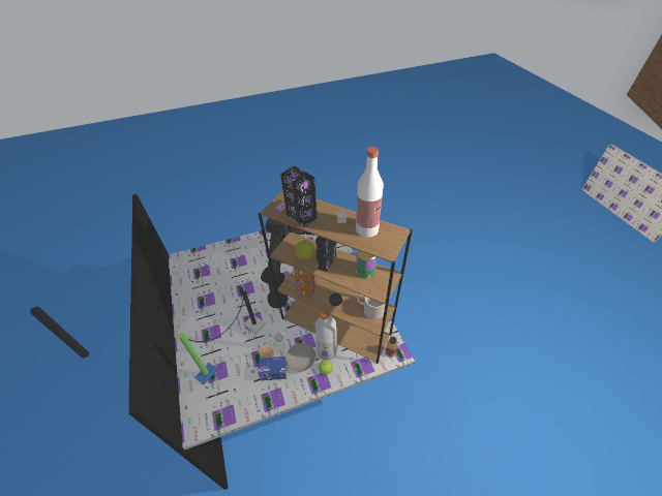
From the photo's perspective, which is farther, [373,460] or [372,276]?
[373,460]

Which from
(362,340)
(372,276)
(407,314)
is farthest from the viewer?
(407,314)

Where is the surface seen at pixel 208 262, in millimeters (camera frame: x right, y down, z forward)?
(-689, 84, 2032)

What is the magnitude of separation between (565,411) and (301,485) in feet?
5.261

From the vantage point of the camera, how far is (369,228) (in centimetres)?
115.1

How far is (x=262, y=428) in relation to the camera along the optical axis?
2.138m

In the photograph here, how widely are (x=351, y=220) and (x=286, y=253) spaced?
0.346 meters

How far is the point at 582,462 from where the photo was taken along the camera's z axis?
6.506 feet

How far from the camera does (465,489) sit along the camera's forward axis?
191.1cm

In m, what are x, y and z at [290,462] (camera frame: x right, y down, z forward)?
(-0.228, 1.196, 2.014)

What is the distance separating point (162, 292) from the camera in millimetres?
1734

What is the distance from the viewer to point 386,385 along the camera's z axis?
90.27 inches

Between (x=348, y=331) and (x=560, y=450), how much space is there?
4.746ft

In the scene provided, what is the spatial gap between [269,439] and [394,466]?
28.37 inches

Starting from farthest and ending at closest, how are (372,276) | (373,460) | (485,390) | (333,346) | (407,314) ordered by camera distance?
1. (407,314)
2. (485,390)
3. (373,460)
4. (333,346)
5. (372,276)

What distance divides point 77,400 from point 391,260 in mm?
2320

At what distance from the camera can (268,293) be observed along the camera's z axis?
183.9 centimetres

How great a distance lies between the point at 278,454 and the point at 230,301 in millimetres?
940

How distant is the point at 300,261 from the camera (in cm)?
141.3

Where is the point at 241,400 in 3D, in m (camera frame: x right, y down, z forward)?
(-0.374, 0.637, 1.510)

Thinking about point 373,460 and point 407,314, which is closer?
point 373,460

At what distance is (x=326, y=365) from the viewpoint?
5.079 feet

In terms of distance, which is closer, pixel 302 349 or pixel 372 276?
pixel 372 276
